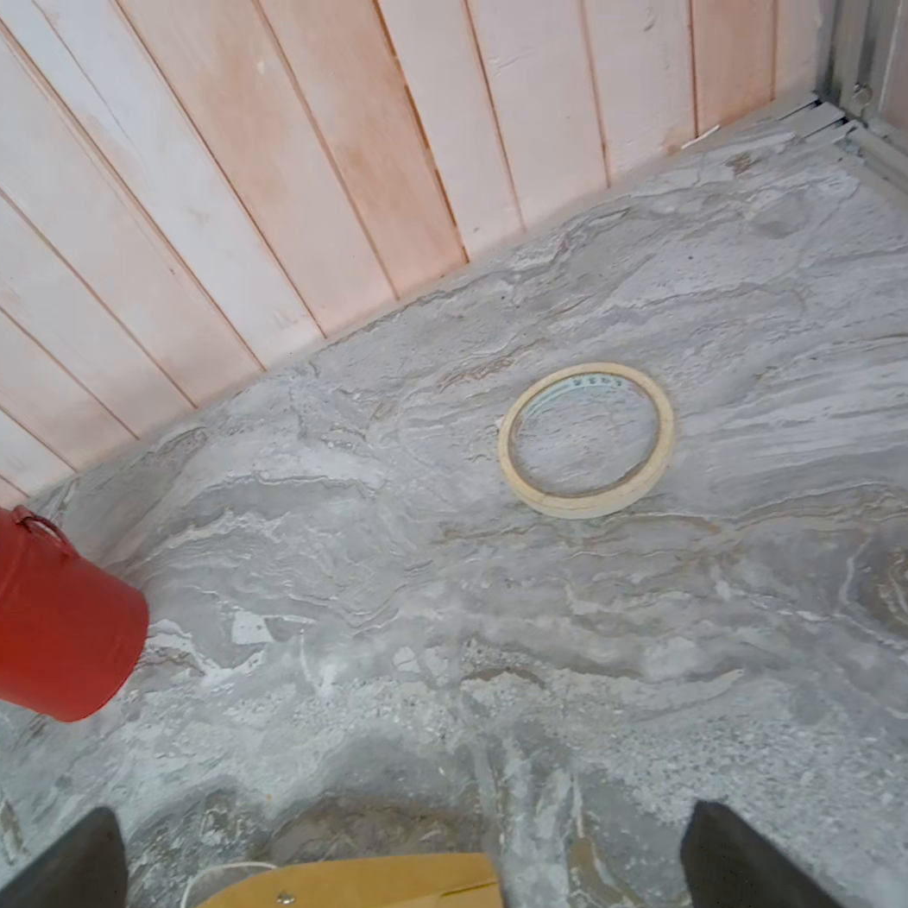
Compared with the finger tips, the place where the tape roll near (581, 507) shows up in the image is higher.
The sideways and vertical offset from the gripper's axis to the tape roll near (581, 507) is 3.4 inches right and 1.8 inches down.
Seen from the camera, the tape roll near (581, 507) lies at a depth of 12.0 inches.
